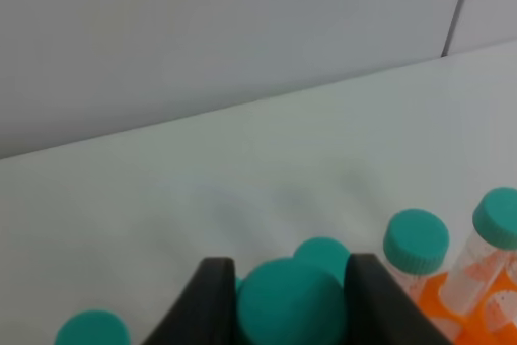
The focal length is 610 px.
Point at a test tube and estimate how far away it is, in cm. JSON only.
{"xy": [506, 218], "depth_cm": 21.0}
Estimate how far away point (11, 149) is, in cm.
38.3
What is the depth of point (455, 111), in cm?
42.5
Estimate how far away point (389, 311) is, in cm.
9.7
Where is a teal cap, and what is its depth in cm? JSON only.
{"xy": [290, 300], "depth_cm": 10.7}
